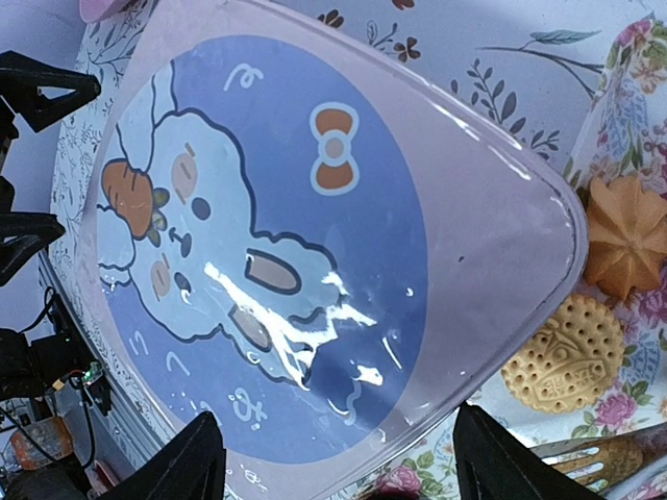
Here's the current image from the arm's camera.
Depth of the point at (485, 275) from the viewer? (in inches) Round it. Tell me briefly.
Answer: In camera coordinates, the point at (485, 275) has a depth of 3 inches.
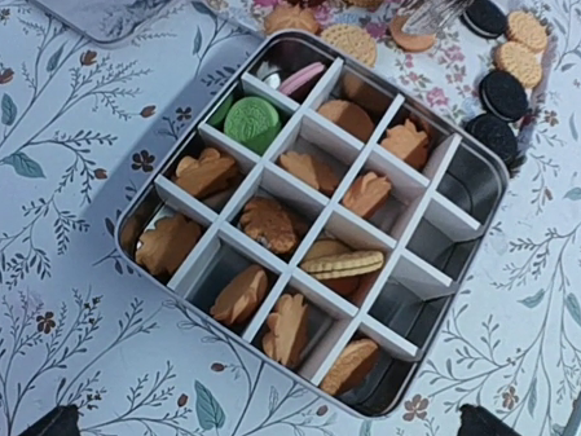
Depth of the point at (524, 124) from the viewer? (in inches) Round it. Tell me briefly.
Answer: In camera coordinates, the point at (524, 124) has a depth of 13 inches.
